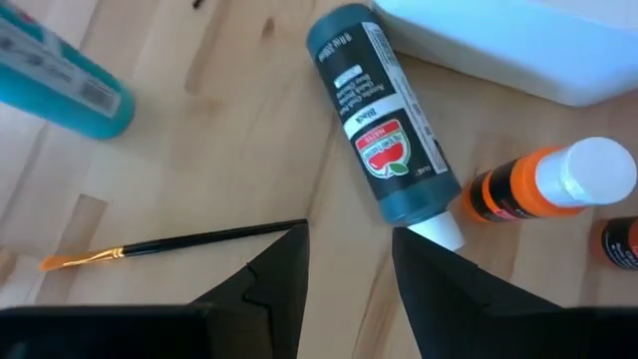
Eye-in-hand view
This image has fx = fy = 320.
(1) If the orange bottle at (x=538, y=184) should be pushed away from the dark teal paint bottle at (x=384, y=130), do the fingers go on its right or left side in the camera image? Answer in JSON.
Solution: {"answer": "left"}
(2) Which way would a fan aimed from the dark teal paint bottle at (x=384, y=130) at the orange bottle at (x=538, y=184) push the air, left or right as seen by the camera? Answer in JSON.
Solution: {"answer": "right"}
